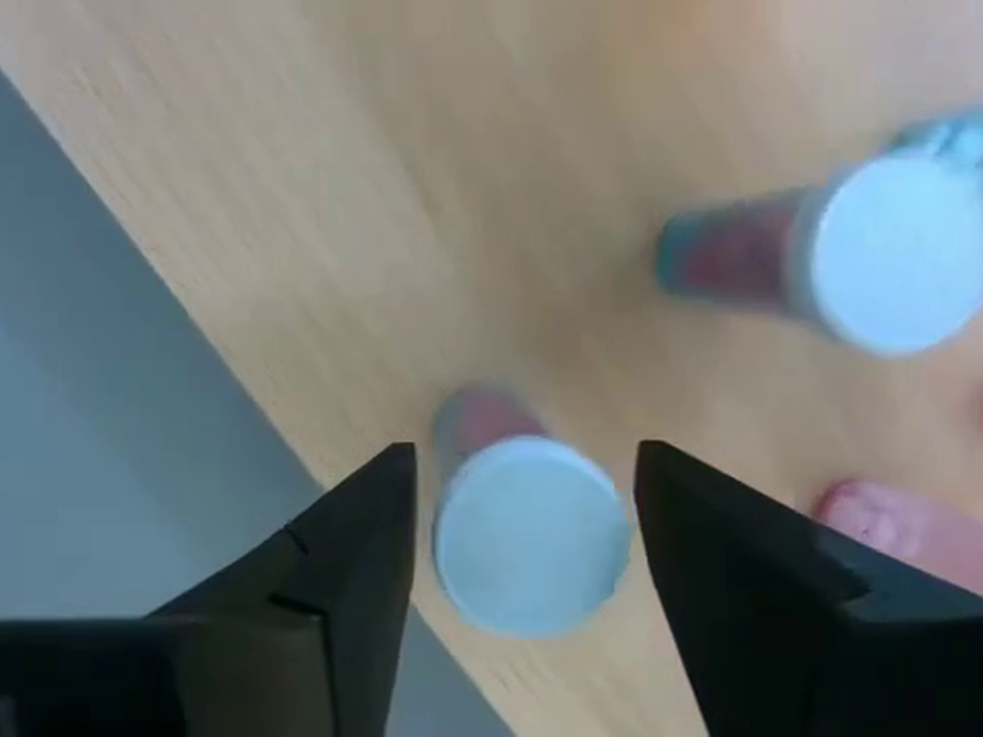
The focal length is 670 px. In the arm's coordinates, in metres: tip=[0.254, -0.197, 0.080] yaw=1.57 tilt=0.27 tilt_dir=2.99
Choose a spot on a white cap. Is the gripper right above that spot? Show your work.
White cap: pixel (895, 236)
Going straight down, the gripper lands at: (540, 478)
Offset right in the image ≈ 0.045 m
Offset up in the image ≈ 0.037 m
Image right, in the arm's axes = (cos(yaw), sin(yaw)) = (cos(1.57), sin(1.57)) = (0.001, 1.000)
Image up, in the arm's axes = (-sin(yaw), cos(yaw)) = (-1.000, 0.001)
Move = offset right * image right + offset up * image up = 0.045 * (0.001, 1.000) + 0.037 * (-1.000, 0.001) = (-0.037, 0.045) m
Target = tip + move = (0.254, -0.197) + (-0.037, 0.045) = (0.217, -0.152) m
Distance to move = sqrt((-0.037)^2 + 0.045^2) = 0.058 m
Lined up (within 0.02 m)? 0.058 >= 0.02, so no
